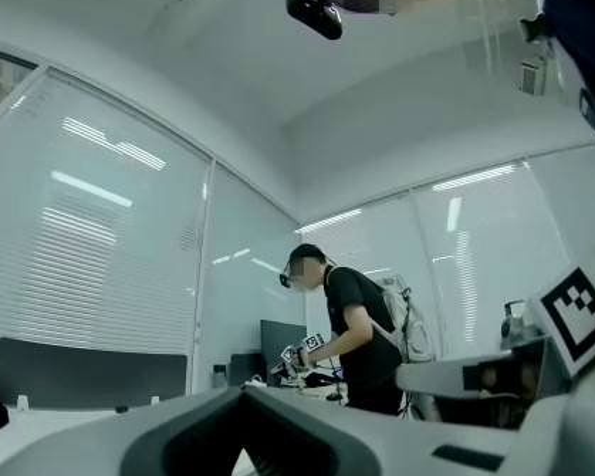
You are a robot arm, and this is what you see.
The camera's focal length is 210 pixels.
distance from camera to pixel x=122, y=218? No need to be exact. Don't use digits.
eighty centimetres

Would you say pixel x=382, y=229 sits under 400 centimetres away from the camera?
yes

Is pixel x=205, y=260 at a shallower depth than pixel x=411, y=213?
yes

Need the farther of pixel x=259, y=233 and pixel x=260, y=168 from the camera.
pixel x=260, y=168

Camera-to-pixel x=237, y=192 range? No need to be exact. Don't use digits.
one hundred sixty-two centimetres

